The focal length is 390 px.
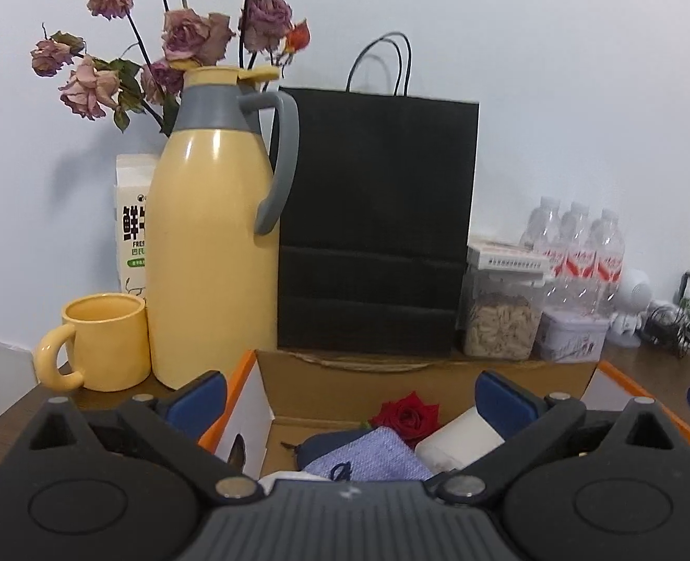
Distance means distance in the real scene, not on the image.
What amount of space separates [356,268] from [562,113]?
43.3cm

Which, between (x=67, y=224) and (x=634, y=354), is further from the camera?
(x=67, y=224)

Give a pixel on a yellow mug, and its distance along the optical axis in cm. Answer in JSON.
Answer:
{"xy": [104, 349], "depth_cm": 31.8}

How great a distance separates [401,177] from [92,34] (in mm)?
618

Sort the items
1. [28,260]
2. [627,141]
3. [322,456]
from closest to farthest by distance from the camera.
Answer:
[322,456]
[627,141]
[28,260]

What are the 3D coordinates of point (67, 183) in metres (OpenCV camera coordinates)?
(-0.502, -0.173, 0.556)

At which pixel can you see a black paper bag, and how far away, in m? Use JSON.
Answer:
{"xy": [378, 221], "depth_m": 0.467}

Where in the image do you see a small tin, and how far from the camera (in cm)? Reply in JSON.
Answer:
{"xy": [568, 339], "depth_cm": 47.1}

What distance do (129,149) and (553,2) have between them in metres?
0.764

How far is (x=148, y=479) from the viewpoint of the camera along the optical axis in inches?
2.23

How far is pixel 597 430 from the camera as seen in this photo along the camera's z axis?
0.257ft

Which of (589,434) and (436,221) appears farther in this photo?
(436,221)

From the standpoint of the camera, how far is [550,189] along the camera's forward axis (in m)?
0.558

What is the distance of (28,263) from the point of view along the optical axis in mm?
589

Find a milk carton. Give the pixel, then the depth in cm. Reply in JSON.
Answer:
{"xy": [135, 232], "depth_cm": 40.1}

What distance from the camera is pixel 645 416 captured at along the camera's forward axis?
0.073 metres

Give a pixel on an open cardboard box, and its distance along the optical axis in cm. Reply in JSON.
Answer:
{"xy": [422, 381], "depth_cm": 31.5}

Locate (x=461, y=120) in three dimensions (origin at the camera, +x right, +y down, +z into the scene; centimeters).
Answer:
(13.9, -19.2, 42.6)

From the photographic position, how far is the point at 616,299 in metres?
0.560

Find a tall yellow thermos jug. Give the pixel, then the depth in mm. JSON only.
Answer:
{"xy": [213, 273], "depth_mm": 330}

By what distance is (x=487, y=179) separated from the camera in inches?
21.98

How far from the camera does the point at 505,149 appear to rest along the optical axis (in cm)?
54.6

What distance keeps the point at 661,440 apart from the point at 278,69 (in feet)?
1.188
